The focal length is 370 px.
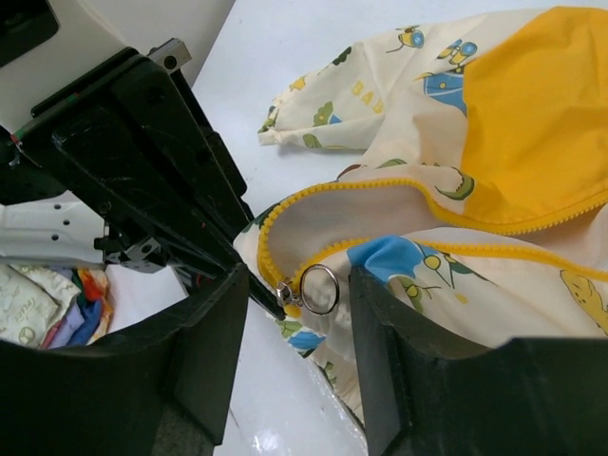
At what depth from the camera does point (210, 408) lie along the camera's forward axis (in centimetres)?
9.4

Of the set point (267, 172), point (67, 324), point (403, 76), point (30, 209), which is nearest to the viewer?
point (403, 76)

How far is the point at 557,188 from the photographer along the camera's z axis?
26.2cm

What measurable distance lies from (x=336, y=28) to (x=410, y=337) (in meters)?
0.459

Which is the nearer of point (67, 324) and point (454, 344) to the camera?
point (454, 344)

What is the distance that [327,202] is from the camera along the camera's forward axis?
0.560 ft

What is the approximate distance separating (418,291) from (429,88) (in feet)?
0.730

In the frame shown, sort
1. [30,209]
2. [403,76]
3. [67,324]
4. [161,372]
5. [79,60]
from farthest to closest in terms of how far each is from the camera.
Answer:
[67,324], [30,209], [403,76], [79,60], [161,372]

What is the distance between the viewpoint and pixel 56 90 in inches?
5.86

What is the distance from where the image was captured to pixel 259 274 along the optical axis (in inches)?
6.59

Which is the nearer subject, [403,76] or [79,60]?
[79,60]

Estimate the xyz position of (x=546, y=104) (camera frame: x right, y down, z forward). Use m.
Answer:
(0.170, -0.088, 0.268)

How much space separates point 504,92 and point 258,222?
0.782 feet

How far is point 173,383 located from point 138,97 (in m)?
0.122

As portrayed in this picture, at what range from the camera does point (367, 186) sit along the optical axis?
174 millimetres

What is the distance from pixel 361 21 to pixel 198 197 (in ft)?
1.171

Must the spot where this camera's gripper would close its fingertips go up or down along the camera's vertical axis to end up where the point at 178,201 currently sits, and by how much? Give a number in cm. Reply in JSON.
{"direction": "up", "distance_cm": 3.0}

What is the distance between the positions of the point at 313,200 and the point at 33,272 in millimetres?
748

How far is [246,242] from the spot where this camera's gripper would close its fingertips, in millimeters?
33

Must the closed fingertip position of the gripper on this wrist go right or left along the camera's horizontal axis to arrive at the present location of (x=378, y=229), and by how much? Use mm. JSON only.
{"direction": "right", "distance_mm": 38}

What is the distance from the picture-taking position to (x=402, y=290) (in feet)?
0.478

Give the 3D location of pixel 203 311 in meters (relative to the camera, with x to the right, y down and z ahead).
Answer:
(-0.027, 0.022, 0.094)

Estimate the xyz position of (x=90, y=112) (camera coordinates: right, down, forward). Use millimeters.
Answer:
(-86, -44, 143)

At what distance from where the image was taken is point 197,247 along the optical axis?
0.561 ft

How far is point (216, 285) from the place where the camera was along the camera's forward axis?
11.7 cm

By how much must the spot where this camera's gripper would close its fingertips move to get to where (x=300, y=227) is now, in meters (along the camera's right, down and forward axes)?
(0.001, -0.018, 0.019)

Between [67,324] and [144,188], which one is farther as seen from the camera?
[67,324]
